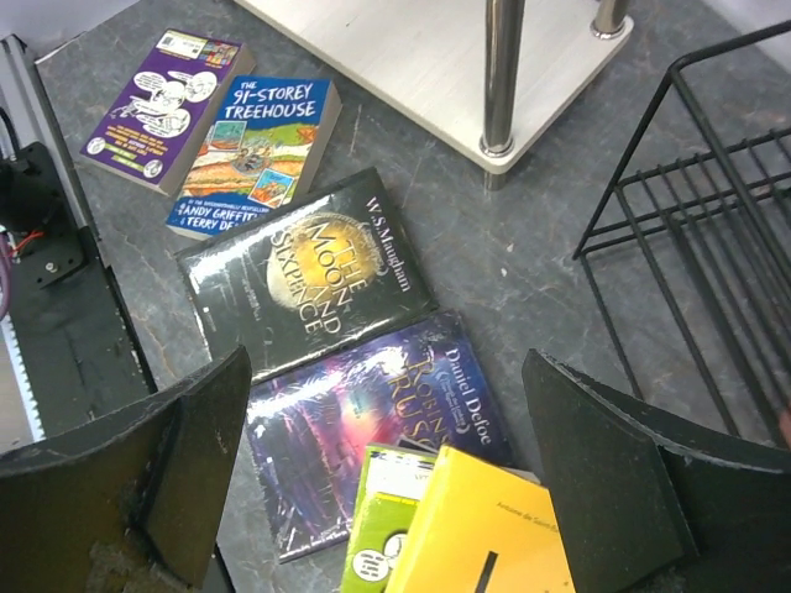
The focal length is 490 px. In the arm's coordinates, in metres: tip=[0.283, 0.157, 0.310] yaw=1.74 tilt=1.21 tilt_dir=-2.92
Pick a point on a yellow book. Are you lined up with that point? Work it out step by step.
Yellow book: pixel (485, 536)
Spot straight below the gripper: (435, 431)
Gap right in the picture ≈ 0.035 m
Gap up in the picture ≈ -0.075 m
Picture right, in the arm's axes = (cos(yaw), sin(yaw)) = (cos(1.74), sin(1.74)) = (-0.168, 0.986)
Picture up, in the arm's axes = (-sin(yaw), cos(yaw)) = (-0.986, -0.168)
Move = gap right × picture right + gap up × picture up = 0.035 × (-0.168, 0.986) + (-0.075) × (-0.986, -0.168) = (0.068, 0.047) m
Goal = tip + move = (0.283, 0.157) + (0.068, 0.047) = (0.351, 0.204) m
Distance to move = √(0.068² + 0.047²) = 0.083 m
Lined up (within 0.02 m)? 0.083 ≥ 0.02, so no
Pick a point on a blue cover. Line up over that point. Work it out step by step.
Blue cover: pixel (245, 172)
Spot straight below the gripper: (435, 431)
Gap right in the picture ≈ -0.192 m
Gap up in the picture ≈ 0.267 m
Picture right, in the arm's axes = (cos(yaw), sin(yaw)) = (cos(1.74), sin(1.74)) = (-0.168, 0.986)
Picture up, in the arm's axes = (-sin(yaw), cos(yaw)) = (-0.986, -0.168)
Move = gap right × picture right + gap up × picture up = -0.192 × (-0.168, 0.986) + 0.267 × (-0.986, -0.168) = (-0.231, -0.234) m
Goal = tip + move = (0.283, 0.157) + (-0.231, -0.234) = (0.052, -0.077) m
Distance to move = √((-0.231)² + (-0.234)²) = 0.329 m
Lined up before moving (within 0.02 m)? 0.329 ≥ 0.02, so no
